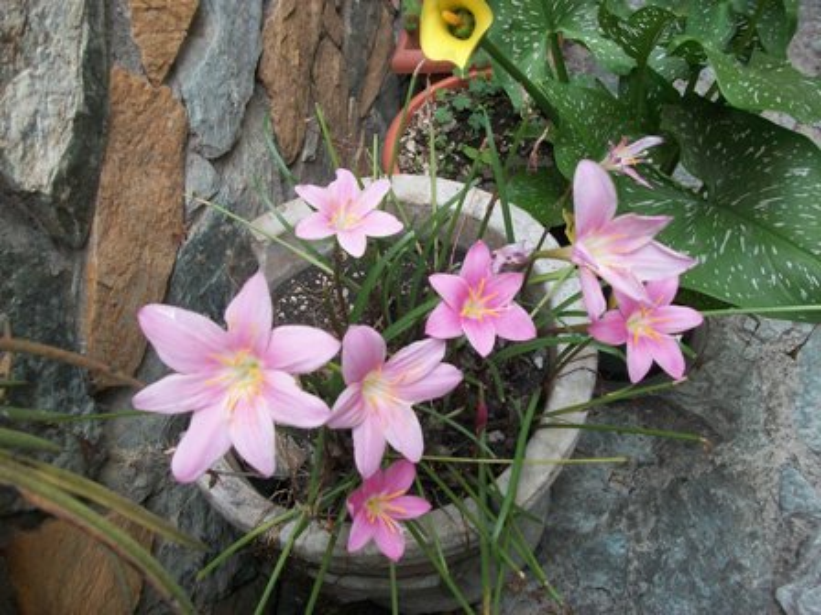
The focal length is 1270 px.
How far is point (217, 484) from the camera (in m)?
0.708
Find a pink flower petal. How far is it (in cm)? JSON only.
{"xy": [178, 394], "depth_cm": 54.1}
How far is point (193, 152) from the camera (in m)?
0.787
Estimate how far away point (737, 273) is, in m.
0.785
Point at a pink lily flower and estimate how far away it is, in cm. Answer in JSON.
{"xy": [233, 379], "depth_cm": 55.0}
